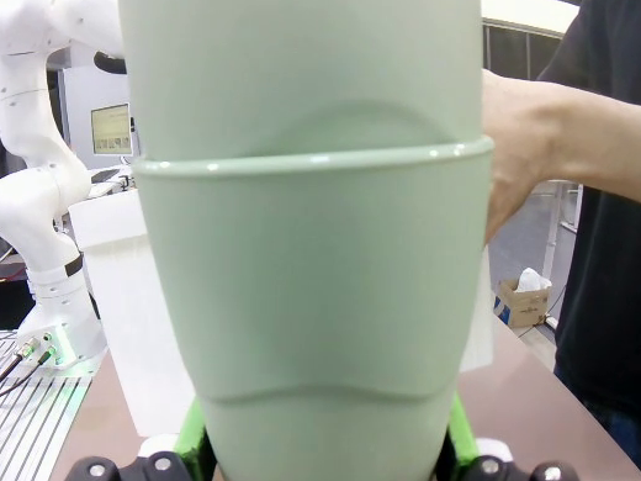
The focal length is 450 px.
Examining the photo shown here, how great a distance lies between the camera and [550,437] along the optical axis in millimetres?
403

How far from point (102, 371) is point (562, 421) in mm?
599

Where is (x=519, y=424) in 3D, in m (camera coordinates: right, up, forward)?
(0.224, -0.200, 0.429)

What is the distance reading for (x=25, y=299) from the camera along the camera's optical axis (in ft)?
6.346

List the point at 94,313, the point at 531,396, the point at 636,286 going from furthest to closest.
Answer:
the point at 94,313
the point at 531,396
the point at 636,286

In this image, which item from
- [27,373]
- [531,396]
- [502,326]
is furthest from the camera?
[27,373]

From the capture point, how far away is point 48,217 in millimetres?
693

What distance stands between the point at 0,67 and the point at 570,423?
975 mm

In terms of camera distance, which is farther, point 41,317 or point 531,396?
point 41,317

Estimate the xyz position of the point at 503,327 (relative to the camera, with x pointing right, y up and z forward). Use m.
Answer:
(0.279, -0.128, 0.624)

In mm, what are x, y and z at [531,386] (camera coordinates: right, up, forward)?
(265, -177, 488)

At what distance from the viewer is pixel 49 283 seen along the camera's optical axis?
0.742 m

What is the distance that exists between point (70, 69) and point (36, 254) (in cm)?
323.9

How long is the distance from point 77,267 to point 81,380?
225 millimetres

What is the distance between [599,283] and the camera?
0.484 metres

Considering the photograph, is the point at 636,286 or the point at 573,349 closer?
the point at 636,286

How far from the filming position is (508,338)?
59.7 centimetres

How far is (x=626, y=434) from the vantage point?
1.473 feet

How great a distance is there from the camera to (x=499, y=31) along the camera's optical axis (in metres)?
5.456

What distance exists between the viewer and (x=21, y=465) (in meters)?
0.522

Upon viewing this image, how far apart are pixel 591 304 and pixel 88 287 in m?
0.906

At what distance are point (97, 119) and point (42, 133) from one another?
2.754m

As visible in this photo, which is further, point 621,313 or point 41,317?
point 41,317
